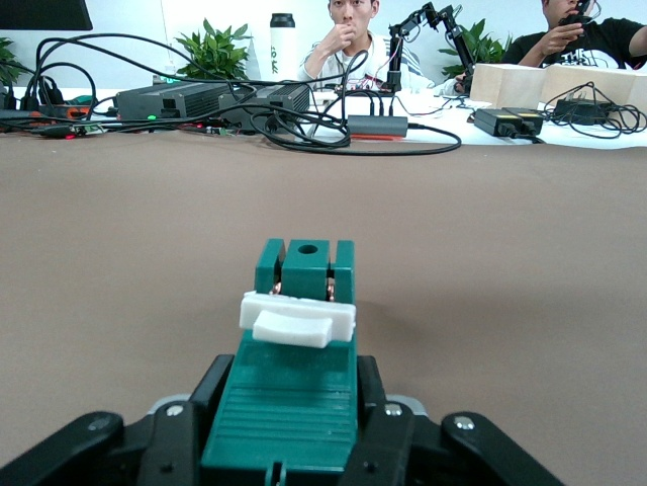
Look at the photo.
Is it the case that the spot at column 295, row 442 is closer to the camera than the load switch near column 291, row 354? yes
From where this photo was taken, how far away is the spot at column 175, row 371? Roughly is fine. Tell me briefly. The camera is 17 centimeters from the spot at column 175, row 371.
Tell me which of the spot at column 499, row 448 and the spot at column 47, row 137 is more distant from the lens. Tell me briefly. That would be the spot at column 47, row 137.
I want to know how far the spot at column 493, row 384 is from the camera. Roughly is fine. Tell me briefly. It's 17 centimeters away.
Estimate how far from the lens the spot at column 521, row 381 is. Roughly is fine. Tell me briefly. 17 centimeters.
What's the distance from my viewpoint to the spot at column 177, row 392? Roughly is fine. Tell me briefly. I'd estimate 16 centimeters.
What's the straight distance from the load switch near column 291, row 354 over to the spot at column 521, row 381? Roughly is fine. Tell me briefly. 10 centimeters or so.
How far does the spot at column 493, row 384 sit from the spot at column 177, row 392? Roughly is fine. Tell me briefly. Approximately 14 centimeters.
